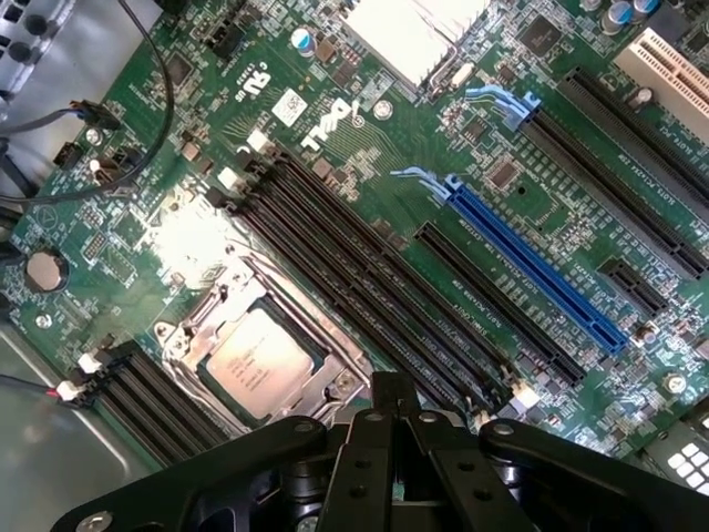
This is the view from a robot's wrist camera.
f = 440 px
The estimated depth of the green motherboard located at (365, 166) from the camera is 0.190 meters.
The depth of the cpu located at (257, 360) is 0.202 meters.
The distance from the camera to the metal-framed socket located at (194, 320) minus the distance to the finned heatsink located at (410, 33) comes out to 0.037 meters.
